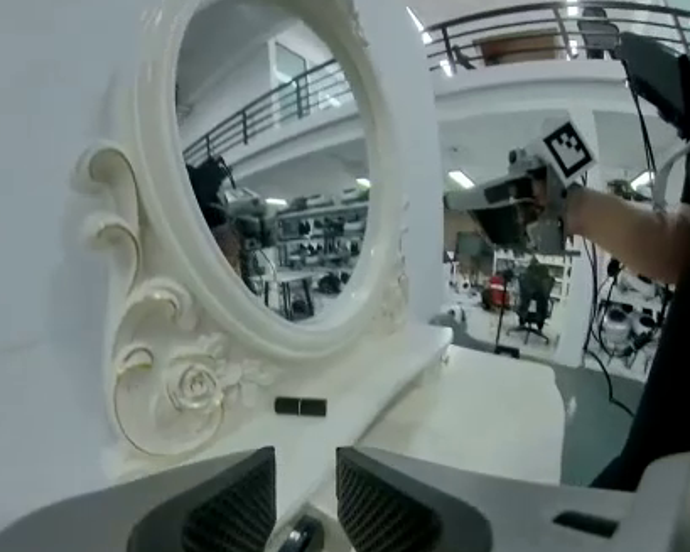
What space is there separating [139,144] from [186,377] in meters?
0.223

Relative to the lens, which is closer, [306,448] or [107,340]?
[107,340]

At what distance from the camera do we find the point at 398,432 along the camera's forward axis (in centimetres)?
40.5

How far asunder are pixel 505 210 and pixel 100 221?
428 mm

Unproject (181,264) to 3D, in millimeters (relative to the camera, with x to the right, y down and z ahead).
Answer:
(-150, -16, 208)

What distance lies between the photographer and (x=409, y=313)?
74.6 cm

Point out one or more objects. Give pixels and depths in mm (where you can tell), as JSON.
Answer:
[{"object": "oval mirror", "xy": [280, 152]}, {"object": "black lipstick", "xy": [299, 404], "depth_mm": 316}]

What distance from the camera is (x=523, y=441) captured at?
0.372m

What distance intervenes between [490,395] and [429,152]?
81.3 centimetres

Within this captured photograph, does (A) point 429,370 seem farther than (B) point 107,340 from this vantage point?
Yes

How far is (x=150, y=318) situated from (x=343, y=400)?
289 millimetres

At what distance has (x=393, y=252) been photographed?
590 millimetres

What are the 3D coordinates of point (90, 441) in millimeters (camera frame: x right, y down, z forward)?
(-241, 149, 134)

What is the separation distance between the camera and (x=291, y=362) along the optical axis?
13.37 inches

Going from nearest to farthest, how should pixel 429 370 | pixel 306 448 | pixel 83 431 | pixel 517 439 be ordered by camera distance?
pixel 83 431
pixel 306 448
pixel 517 439
pixel 429 370

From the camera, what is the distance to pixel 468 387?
0.567m

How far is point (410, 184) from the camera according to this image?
732 mm

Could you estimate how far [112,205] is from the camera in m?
0.158
